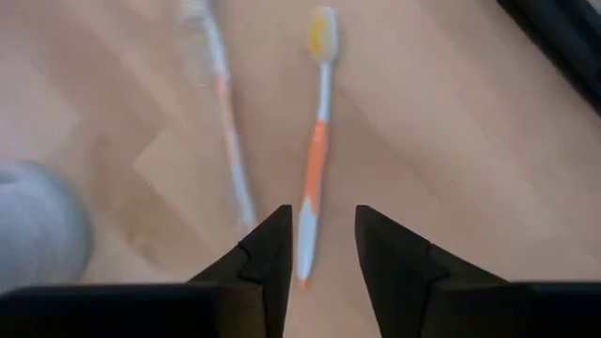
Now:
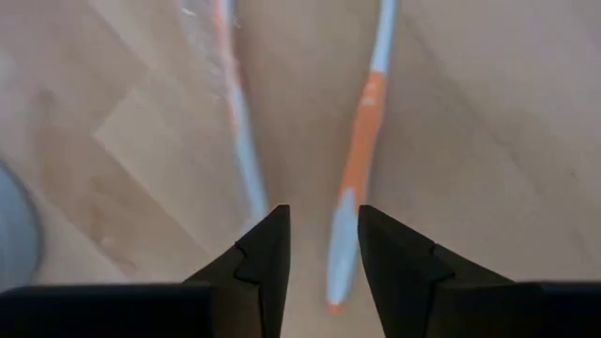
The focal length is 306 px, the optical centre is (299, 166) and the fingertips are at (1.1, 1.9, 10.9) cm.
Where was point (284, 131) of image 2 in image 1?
[263, 159]
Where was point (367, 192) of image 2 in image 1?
[320, 198]
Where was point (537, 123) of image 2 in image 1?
[433, 150]
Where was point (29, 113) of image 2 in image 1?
[86, 151]
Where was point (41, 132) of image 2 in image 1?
[96, 164]
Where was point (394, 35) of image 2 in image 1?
[331, 96]
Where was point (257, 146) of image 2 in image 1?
[246, 170]
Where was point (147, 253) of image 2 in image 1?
[169, 252]
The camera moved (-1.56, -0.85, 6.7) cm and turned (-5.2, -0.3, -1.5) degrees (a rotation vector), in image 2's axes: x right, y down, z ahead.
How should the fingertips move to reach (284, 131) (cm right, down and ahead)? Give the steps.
Match in image 1: (263, 159)
Lens distortion: small
Without the rotation = (263, 159) rotated by (5.2, 0.3, 1.5) degrees = (265, 130)
Shift in x = 265 - 284 = -19 px
Pixels from centre = 265 - 299 = -34 px
Depth = (focal length × move right - pixels from centre × move ahead) / shift = (306 × (-1.56) - (-34) × 6.7) / (-19) = (-477.36 - (-227.8)) / (-19) = -249.56 / (-19) = 13.1 cm
Right of the camera = (x - centre x) × depth / focal length = (284 - 299) × 13.1 / 306 = -0.6 cm
Down from the camera = (y - centre y) × depth / focal length = (131 - 166) × 13.1 / 306 = -1.5 cm
Offset = (right, down, depth) - fingertips = (-0.6, -1.5, 13.1) - (1.1, 1.9, 10.9) = (-1.7, -3.4, 2.2) cm
Between the fingers? no
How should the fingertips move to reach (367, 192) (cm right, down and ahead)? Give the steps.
Match in image 1: (320, 198)
Lens distortion: small
Without the rotation = (320, 198) rotated by (5.2, 0.3, 1.5) degrees = (321, 171)
Shift in x = 321 - 367 = -46 px
Pixels from centre = 321 - 299 = 22 px
Depth = (focal length × move right - pixels from centre × move ahead) / shift = (306 × (-1.56) - 22 × 6.7) / (-46) = (-477.36 - 147.4) / (-46) = -624.76 / (-46) = 13.6 cm
Right of the camera = (x - centre x) × depth / focal length = (367 - 299) × 13.6 / 306 = 3.0 cm
Down from the camera = (y - centre y) × depth / focal length = (192 - 166) × 13.6 / 306 = 1.2 cm
Offset = (right, down, depth) - fingertips = (3.0, 1.2, 13.6) - (1.1, 1.9, 10.9) = (1.9, -0.7, 2.7) cm
Between the fingers? no
